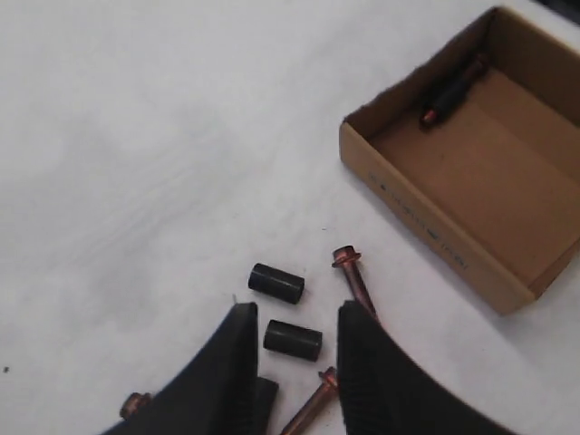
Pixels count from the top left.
farther from lens, the bolt at <355, 282> or the spot at <373, 66> ... The spot at <373, 66>
sensor-to-box at <439, 231> distance ... 24.4cm
the spot at <397, 269> depth ... 27.6cm
farther of the spot at <25, 322> and the spot at <43, 120> ... The spot at <43, 120>
closer: the spot at <445, 319> or the spot at <266, 133> ... The spot at <445, 319>
the spot at <163, 102> distance to camera ... 33.2cm
direct distance the bolt at <355, 282>–the box at <439, 231> ... 5.8cm
